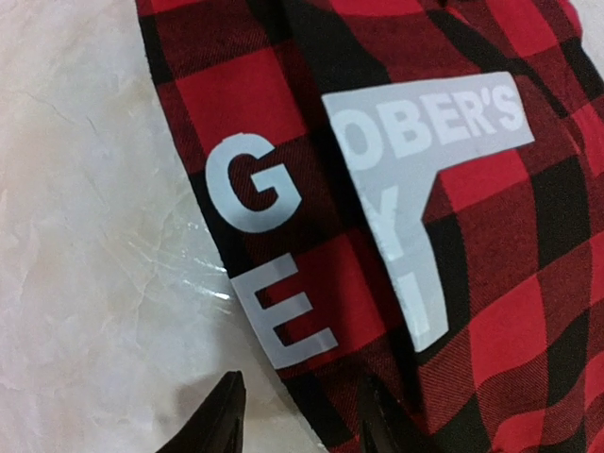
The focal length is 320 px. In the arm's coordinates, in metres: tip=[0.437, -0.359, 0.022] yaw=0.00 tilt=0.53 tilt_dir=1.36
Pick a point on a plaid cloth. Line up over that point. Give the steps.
Plaid cloth: at (511, 382)
Going straight down, the gripper lands at: (296, 375)
Offset right in the image ~ 0.082 m
Offset up in the image ~ -0.010 m
Image right, in the arm's axes = (cos(yaw), sin(yaw)) = (cos(0.00), sin(0.00)) = (1.000, 0.000)
Image up, in the arm's axes = (-sin(yaw), cos(yaw)) = (0.000, 1.000)
Move = offset right * image right + offset up * image up = 0.082 * (1.000, 0.000) + (-0.010) * (0.000, 1.000) = (0.082, -0.010) m
Target = tip + move = (0.437, -0.359) + (0.082, -0.010) = (0.519, -0.369) m
Distance to move = sqrt(0.082**2 + (-0.010)**2) = 0.083 m
Lined up before moving (within 0.02 m)? 0.083 >= 0.02, so no
